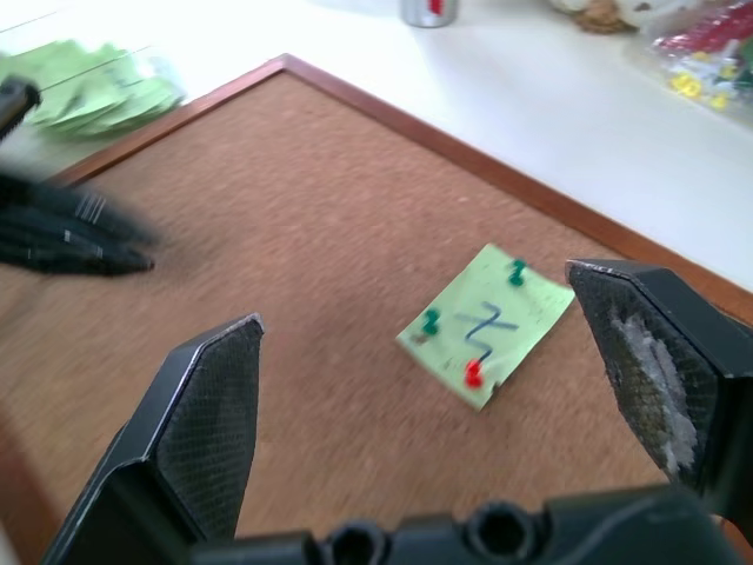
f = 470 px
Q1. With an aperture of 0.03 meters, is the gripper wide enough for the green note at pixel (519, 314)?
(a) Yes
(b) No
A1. (b) No

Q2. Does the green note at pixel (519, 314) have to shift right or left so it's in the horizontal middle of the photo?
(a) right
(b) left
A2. (b) left

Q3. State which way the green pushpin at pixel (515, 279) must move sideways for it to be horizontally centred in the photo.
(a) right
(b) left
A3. (b) left

